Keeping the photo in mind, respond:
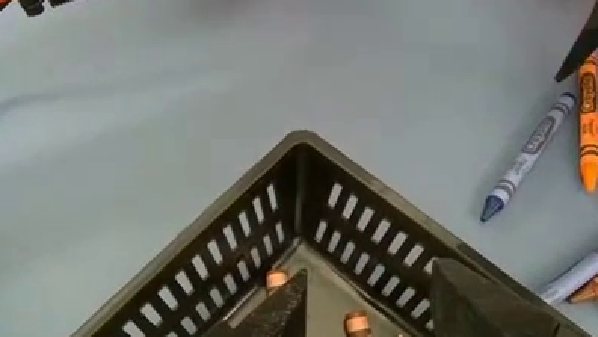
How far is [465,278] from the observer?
9.0 centimetres

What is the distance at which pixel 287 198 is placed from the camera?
0.177m

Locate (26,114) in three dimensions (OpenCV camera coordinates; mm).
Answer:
(-127, -25, 232)

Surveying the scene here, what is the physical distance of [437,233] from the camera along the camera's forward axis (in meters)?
0.151

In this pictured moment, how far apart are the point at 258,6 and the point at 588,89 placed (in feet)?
0.594

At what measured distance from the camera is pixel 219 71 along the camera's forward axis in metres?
0.252

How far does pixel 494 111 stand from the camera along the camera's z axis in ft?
0.815

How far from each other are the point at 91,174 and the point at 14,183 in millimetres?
32

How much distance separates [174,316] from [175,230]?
0.054m

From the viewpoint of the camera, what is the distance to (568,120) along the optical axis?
0.249 m

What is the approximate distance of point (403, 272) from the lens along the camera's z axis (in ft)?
0.557

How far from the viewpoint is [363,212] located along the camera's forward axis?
0.544 ft

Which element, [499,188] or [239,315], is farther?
[499,188]

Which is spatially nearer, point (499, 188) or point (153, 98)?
point (499, 188)

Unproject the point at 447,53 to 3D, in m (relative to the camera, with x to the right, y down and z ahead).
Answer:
(0.081, -0.062, 0.267)

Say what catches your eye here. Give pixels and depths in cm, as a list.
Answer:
- black slotted basket (278,216): 17.9 cm

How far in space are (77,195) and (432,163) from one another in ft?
0.524
